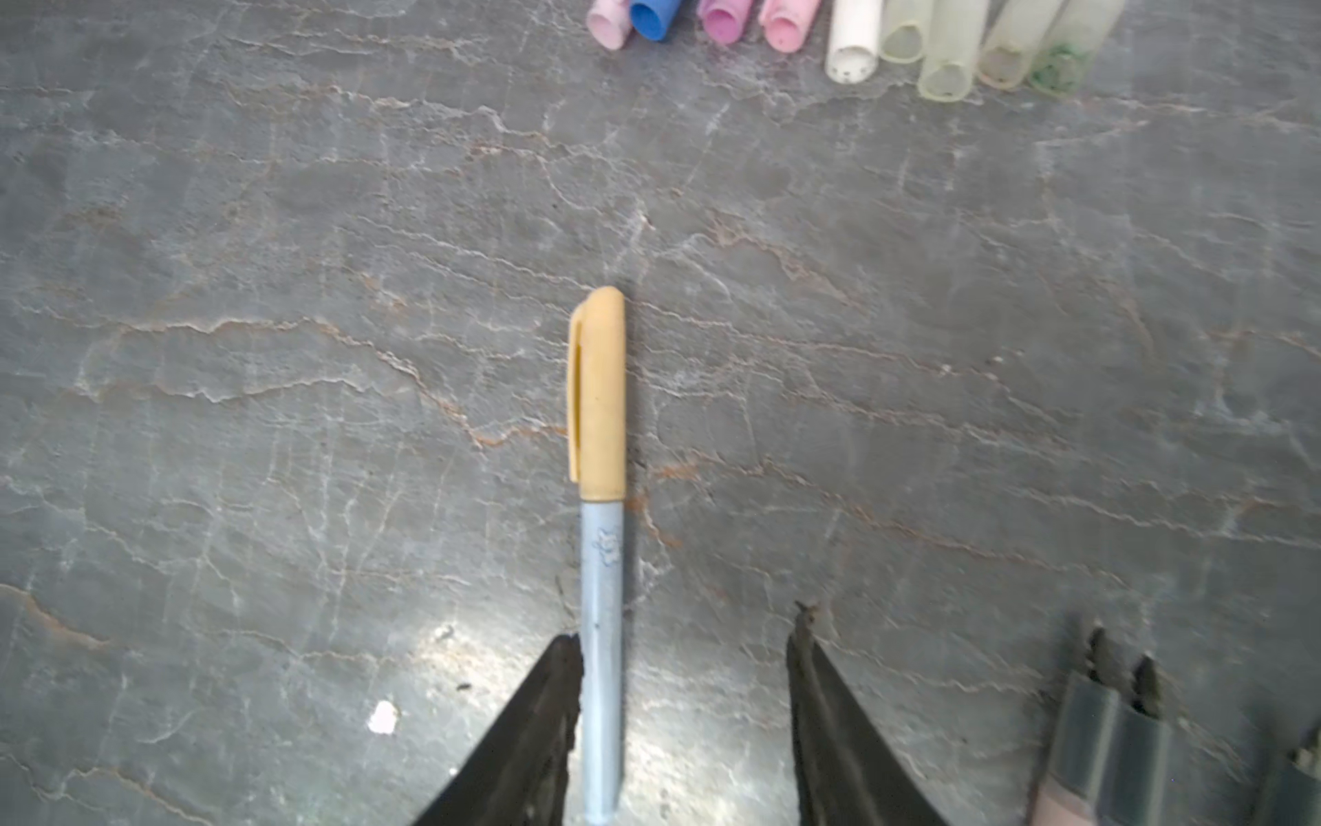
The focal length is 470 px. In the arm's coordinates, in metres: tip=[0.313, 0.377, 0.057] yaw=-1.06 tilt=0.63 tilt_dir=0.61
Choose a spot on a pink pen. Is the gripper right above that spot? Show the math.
Pink pen: at (791, 38)
Where the gripper would land: (683, 605)
Offset right in the image ~ 0.037 m
Offset up in the image ~ 0.164 m
Image right, in the arm's axes = (cos(yaw), sin(yaw)) = (cos(-1.06), sin(-1.06)) = (0.489, -0.872)
Image up, in the arm's axes = (-sin(yaw), cos(yaw)) = (0.872, 0.489)
Move = offset right * image right + offset up * image up = 0.037 * (0.489, -0.872) + 0.164 * (0.872, 0.489) = (0.161, 0.048) m
New position = tip + move = (0.313, 0.377) + (0.161, 0.048) = (0.474, 0.425) m
Length of the move = sqrt(0.161**2 + 0.048**2) = 0.168 m
Lined up (within 0.02 m)? 0.168 >= 0.02, so no
